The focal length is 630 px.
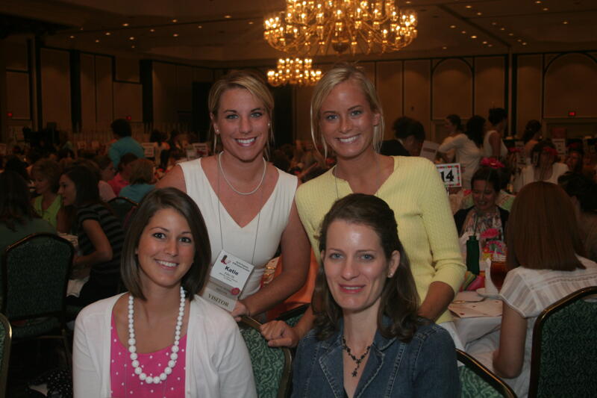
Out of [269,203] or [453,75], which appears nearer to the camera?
[269,203]

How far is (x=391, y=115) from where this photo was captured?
19.5 meters

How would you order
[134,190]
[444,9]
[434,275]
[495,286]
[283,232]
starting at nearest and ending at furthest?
[434,275] → [283,232] → [495,286] → [134,190] → [444,9]

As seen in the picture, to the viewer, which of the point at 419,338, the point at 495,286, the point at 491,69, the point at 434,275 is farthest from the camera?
the point at 491,69

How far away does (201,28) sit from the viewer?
13727 millimetres

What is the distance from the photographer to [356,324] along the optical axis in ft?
5.49

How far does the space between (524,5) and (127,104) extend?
35.5 feet

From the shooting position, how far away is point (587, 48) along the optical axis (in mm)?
16781

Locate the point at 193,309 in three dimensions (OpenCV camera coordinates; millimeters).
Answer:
(-318, 335, 1912)

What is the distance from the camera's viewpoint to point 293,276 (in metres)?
2.33

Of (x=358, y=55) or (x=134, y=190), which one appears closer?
(x=134, y=190)

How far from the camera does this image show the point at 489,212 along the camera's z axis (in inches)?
190

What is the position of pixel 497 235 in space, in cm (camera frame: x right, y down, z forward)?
(137, 25, 434)

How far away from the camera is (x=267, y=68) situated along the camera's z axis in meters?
20.3

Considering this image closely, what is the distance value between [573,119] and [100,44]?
1283 cm

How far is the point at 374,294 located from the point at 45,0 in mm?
10390

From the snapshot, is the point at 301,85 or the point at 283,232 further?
the point at 301,85

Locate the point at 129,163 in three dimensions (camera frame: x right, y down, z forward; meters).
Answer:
(-2.04, -0.43, 7.59)

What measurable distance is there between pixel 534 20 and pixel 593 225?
1081 centimetres

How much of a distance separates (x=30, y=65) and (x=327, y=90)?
14.2 metres

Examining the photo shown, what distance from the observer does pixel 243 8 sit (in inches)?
448

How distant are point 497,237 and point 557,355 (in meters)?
2.18

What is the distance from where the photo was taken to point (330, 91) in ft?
6.52
